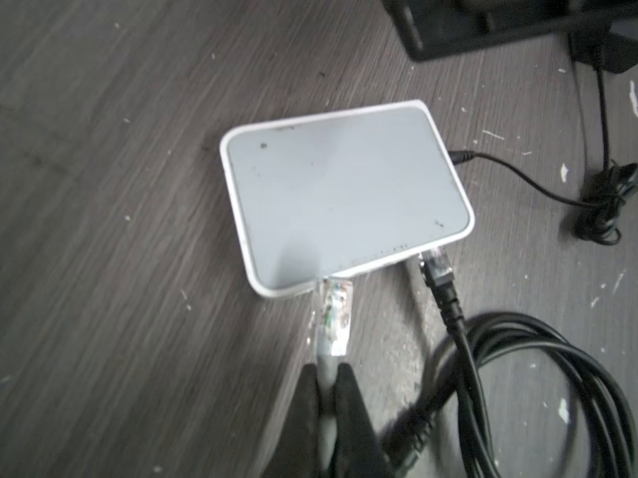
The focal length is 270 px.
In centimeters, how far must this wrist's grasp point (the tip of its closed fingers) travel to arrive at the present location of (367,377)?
4.1

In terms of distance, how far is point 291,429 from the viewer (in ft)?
0.22

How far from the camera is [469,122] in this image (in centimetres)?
16.8

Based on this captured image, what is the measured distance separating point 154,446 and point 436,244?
136 millimetres

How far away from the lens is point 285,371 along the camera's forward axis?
12.1 cm

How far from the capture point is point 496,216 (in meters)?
0.16

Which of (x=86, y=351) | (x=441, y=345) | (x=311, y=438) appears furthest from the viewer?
(x=441, y=345)

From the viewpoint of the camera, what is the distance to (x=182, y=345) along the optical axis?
0.377 ft

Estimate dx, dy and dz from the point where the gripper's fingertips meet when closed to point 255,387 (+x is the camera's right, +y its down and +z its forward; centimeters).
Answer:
(-2.8, 1.2, 2.2)

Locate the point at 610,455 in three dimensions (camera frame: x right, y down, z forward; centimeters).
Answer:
(15.5, 10.8, 14.3)

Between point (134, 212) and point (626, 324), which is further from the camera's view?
point (626, 324)

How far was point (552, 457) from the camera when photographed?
141 millimetres

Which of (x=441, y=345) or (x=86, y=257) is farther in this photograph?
(x=441, y=345)

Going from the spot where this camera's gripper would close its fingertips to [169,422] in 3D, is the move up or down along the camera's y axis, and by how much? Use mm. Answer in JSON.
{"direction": "down", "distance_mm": 20}

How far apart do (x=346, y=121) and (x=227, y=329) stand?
10.4 centimetres

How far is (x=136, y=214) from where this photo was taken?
0.12 metres

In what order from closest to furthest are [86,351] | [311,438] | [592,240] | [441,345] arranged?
[311,438] < [86,351] < [441,345] < [592,240]

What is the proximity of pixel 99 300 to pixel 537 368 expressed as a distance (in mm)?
217

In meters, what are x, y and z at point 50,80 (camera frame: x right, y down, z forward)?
(-0.123, -0.068, 0.122)

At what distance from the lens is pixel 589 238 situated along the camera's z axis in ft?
0.53

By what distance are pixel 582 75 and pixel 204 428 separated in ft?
1.08

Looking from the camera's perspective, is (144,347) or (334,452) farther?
(144,347)

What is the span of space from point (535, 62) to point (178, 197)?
259mm

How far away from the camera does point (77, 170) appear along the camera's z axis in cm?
11.8

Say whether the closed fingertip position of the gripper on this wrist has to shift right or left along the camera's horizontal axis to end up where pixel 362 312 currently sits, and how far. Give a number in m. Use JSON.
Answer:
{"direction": "right", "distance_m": 0.020}

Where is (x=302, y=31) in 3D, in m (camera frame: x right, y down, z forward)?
(-0.010, -0.115, 0.154)
